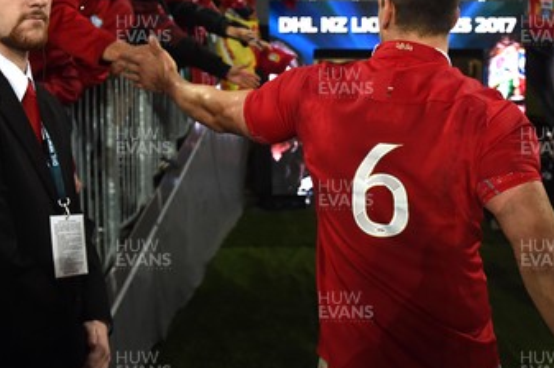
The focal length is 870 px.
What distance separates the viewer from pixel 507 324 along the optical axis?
7.18 metres

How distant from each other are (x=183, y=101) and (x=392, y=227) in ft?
3.21

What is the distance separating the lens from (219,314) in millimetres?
7540

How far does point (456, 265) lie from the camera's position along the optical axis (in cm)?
243

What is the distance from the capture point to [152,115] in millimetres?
7423

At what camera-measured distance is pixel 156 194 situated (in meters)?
6.80

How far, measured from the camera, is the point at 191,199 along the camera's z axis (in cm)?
813

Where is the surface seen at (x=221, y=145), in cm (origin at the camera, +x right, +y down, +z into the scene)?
(-63, -44, 1005)

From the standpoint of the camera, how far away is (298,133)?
2.67 meters

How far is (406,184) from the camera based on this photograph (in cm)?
239

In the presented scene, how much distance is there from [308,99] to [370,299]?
62 centimetres

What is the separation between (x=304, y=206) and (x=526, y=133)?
9578 mm

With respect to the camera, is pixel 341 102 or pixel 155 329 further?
pixel 155 329

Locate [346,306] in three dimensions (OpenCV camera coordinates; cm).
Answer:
(20, 36, 256)

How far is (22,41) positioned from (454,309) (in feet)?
4.78

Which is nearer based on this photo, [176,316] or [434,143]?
[434,143]

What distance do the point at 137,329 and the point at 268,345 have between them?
1192 millimetres

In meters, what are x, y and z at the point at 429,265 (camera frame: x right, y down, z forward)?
(0.43, 0.23, 2.42)

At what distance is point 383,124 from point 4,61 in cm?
110

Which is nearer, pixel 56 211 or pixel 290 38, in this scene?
pixel 56 211

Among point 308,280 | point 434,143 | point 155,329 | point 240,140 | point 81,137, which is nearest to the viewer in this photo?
point 434,143

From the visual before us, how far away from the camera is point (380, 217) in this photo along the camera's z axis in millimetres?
2427

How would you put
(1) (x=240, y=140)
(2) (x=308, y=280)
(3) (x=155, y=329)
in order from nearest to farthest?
(3) (x=155, y=329), (2) (x=308, y=280), (1) (x=240, y=140)
